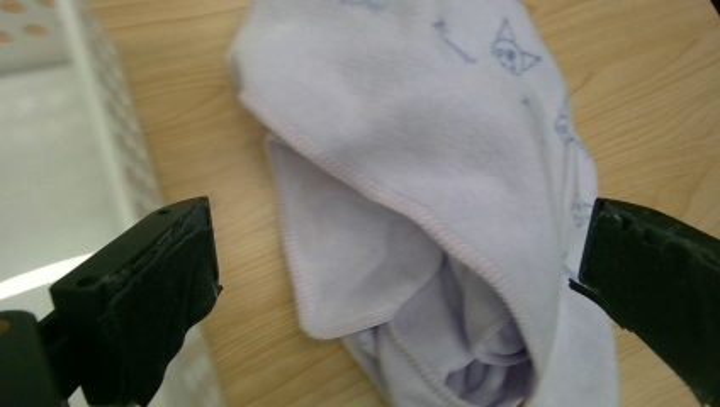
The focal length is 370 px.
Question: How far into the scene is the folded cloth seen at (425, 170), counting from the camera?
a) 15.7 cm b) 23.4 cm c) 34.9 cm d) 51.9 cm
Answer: a)

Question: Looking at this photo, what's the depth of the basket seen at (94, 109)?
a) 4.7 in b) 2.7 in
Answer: a)

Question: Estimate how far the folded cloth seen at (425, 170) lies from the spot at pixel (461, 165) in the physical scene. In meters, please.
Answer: 0.015 m.

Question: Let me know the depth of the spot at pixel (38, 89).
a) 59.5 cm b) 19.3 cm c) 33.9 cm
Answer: b)

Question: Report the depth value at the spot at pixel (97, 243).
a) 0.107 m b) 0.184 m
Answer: b)

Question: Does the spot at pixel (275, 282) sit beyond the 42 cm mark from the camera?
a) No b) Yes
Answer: a)

